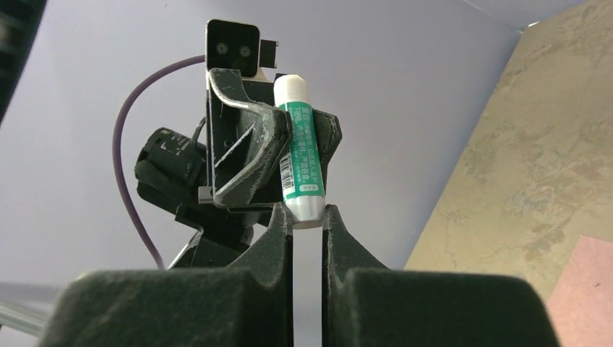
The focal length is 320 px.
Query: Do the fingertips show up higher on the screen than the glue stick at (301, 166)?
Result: Nope
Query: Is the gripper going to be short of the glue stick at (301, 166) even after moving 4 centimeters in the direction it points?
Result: Nope
